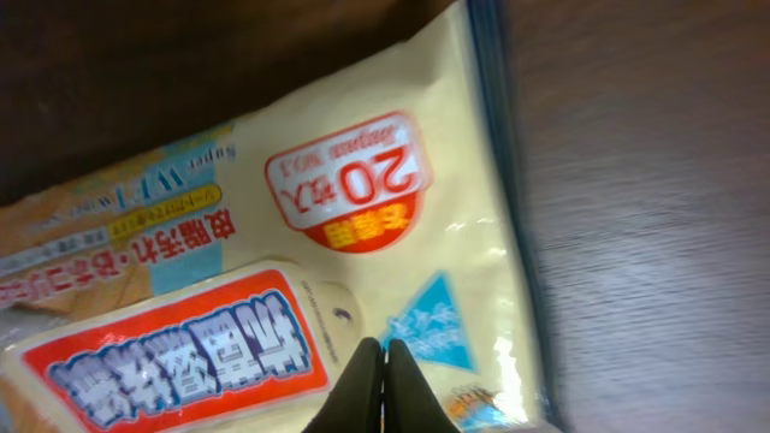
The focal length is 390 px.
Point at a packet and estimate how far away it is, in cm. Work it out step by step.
Pixel: (335, 190)
Edges: (54, 314), (507, 212)
Apparent span = √((507 - 54)² + (314 - 212)²) = 464 px
True span ≈ 13.7 cm
Depth = focal length · true span / apparent span = 390 · 13.7 / 464 = 11.5 cm
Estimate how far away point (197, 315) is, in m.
0.112
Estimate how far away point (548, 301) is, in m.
0.138
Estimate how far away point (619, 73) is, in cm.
10.8
